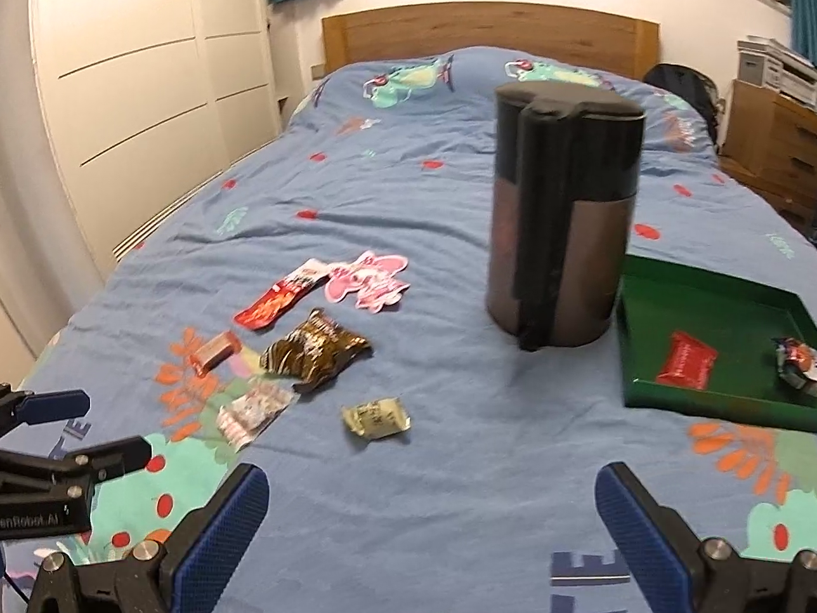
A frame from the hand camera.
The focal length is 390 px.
Euclidean the bed near <443, 530>–the brown foil bag near <316, 353> = 19cm
lens-to-green tray near <727, 400> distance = 27cm
the tall dark canister near <559, 213> compared to the pink packet near <370, 280>, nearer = the tall dark canister
true length of the pale green sweet near <376, 416> = 5cm
less depth (the red sachet near <281, 302> vs the brown foil bag near <316, 353>) = the brown foil bag
